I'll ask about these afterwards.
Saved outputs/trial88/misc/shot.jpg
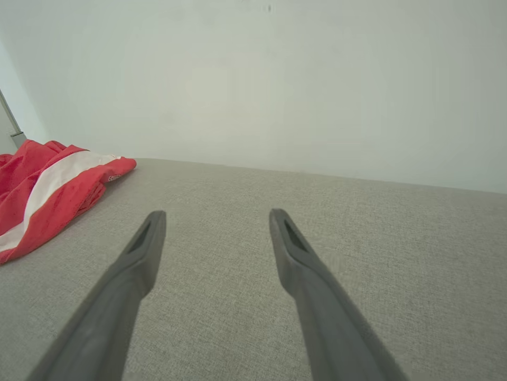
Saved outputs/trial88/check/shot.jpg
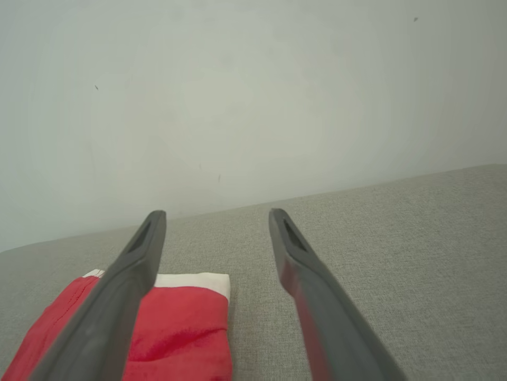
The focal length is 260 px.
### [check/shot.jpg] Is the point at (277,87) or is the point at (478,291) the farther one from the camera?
point at (277,87)

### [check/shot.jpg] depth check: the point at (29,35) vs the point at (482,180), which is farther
point at (29,35)

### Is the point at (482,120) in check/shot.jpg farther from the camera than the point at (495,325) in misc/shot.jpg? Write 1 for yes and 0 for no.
1

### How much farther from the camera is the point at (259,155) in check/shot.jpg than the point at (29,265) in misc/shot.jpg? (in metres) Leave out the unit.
0.263

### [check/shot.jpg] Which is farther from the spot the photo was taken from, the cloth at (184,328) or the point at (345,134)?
point at (345,134)

